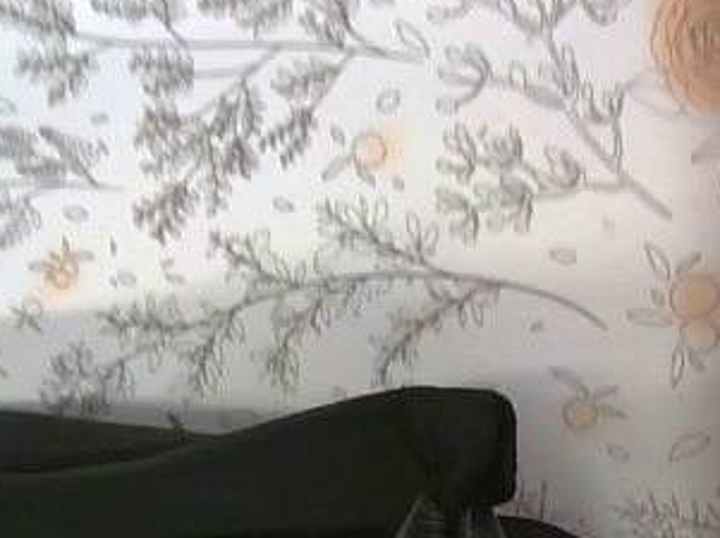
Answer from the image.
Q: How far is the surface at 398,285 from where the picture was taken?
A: 255 millimetres
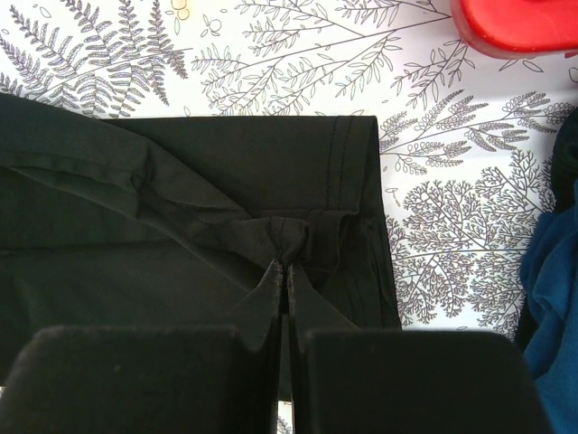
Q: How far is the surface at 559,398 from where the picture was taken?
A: 167 millimetres
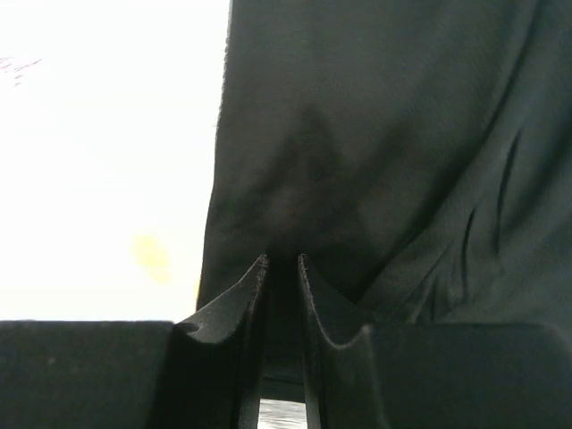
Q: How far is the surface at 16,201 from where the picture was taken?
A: 196 millimetres
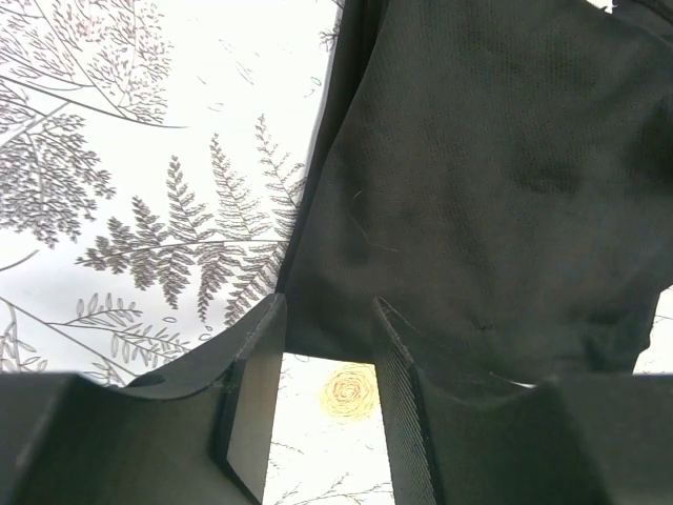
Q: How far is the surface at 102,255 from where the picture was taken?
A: 156 millimetres
